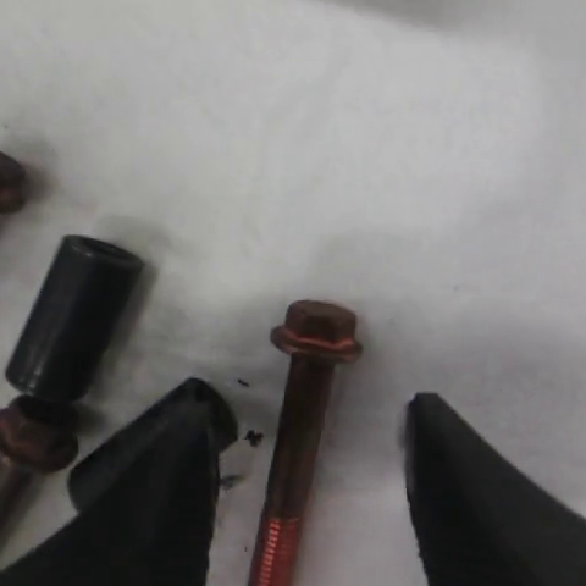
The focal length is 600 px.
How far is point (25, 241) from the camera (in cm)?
14.2
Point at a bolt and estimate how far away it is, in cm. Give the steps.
Position in the image: (318, 332)
Endpoints: (296, 561), (320, 302)
Apparent span = √((320 - 296)² + (561 - 302)²) = 260 px
Actual span ≈ 5.9 cm
Distance from the camera = focal length × actual span / apparent span = 600 × 5.9 / 260 = 13.6 cm
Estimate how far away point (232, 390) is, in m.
0.142
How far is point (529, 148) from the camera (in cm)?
13.3
